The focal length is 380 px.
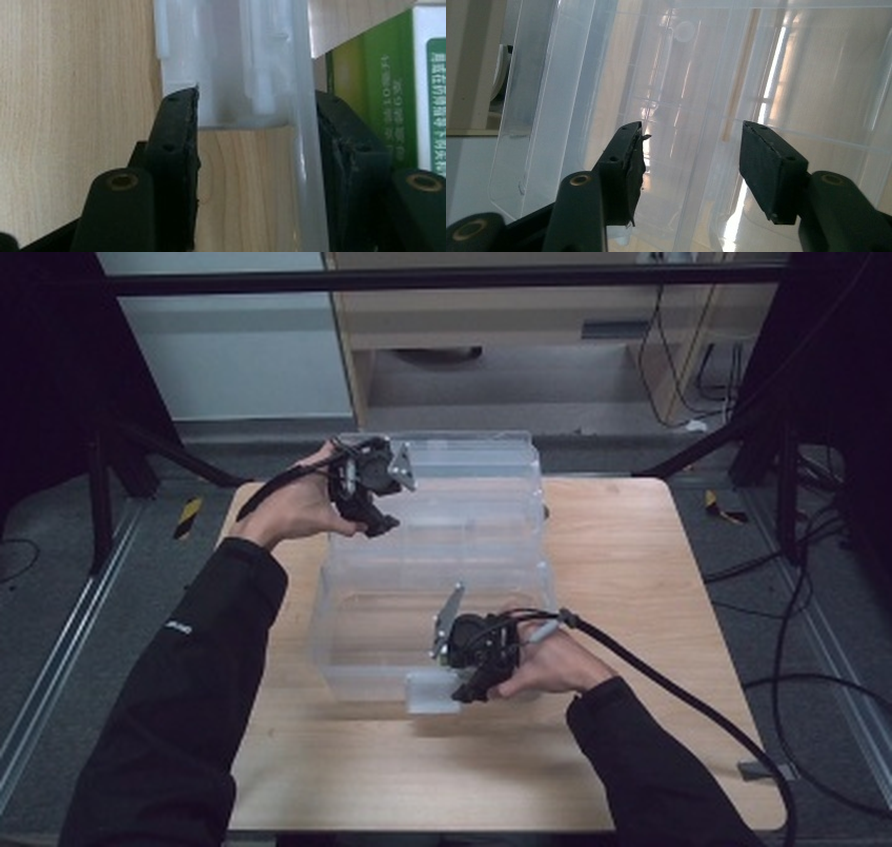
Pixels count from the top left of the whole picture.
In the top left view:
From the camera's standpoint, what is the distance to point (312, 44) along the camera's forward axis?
0.569 feet

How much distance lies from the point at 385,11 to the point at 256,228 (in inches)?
4.56

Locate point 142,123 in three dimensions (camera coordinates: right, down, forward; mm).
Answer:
(-37, -1, 173)

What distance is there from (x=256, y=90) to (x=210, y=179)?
10.3 cm

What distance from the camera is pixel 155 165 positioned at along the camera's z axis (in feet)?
0.239

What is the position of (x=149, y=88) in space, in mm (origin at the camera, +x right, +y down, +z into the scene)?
(-34, -17, 173)

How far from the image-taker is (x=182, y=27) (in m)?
0.121

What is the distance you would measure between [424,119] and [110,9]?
0.141 m

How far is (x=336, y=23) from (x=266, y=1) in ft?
0.358

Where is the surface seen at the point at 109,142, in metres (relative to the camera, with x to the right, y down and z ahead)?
(-0.052, 0.007, 0.173)

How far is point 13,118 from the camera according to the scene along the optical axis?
172 millimetres

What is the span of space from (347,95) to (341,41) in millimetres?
65

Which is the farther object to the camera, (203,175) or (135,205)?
(203,175)

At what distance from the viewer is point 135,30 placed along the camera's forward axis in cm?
17.2

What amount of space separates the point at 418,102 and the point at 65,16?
0.502 feet

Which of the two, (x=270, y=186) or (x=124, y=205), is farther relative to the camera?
(x=270, y=186)

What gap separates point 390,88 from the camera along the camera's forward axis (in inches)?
3.56

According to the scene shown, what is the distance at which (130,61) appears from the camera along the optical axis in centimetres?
17.3

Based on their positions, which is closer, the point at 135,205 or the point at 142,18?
the point at 135,205

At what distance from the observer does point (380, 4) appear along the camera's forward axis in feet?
0.567

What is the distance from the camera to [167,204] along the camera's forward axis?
7.5 cm
